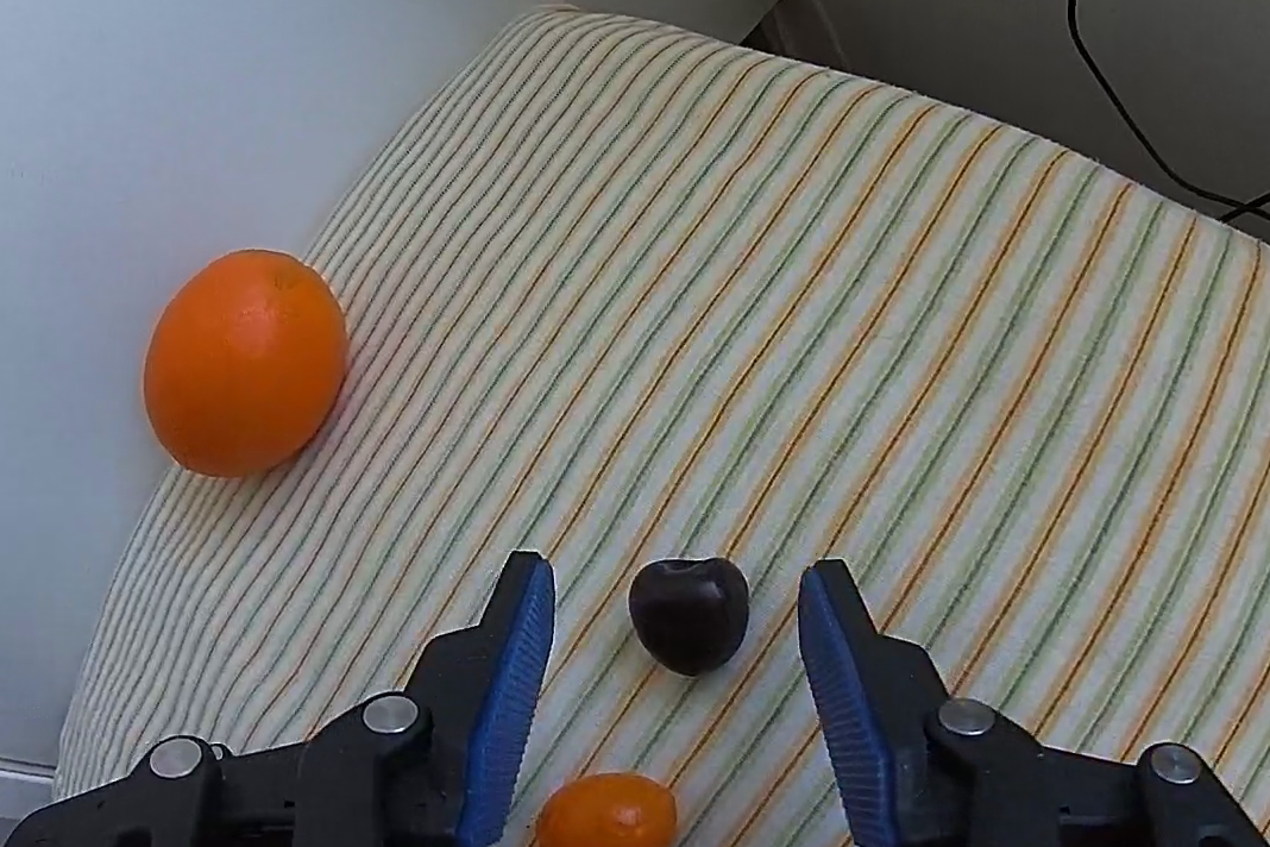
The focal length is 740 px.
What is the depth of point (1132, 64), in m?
0.240
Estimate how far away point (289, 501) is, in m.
0.210
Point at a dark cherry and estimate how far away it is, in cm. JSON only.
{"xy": [687, 613], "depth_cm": 13.2}
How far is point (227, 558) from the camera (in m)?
0.213
